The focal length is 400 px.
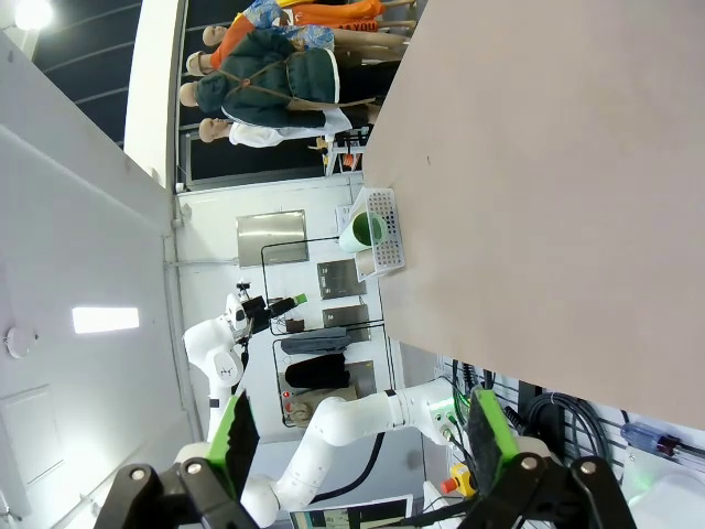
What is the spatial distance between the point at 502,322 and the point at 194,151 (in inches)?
182.59

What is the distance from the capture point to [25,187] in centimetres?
163.0

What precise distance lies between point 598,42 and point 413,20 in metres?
2.980

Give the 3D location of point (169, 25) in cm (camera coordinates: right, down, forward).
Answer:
(-233.9, -319.4, 393.4)

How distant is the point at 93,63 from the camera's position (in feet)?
11.893

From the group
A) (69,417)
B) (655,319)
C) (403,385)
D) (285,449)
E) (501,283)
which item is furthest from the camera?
(403,385)

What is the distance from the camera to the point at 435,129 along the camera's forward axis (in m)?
0.625

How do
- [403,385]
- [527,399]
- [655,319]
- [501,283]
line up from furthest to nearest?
1. [403,385]
2. [527,399]
3. [501,283]
4. [655,319]

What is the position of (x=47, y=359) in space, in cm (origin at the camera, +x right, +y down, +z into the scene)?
(-174.8, 45.2, 177.3)

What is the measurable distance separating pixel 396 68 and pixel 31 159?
7.153 ft

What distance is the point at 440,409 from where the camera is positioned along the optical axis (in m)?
1.015

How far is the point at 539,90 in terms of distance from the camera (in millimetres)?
345

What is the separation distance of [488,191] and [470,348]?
0.254m

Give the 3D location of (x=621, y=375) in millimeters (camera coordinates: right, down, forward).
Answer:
(231, 82, 287)

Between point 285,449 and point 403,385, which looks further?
point 403,385

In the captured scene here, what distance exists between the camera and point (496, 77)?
417mm

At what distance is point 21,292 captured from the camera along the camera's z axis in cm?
159.4

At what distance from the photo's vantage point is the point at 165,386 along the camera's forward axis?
3.519 m

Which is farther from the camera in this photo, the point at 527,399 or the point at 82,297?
the point at 82,297

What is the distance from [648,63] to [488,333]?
0.415 metres

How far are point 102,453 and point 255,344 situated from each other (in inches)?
87.23

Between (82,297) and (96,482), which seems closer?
(96,482)

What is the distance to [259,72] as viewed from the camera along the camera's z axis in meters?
1.929
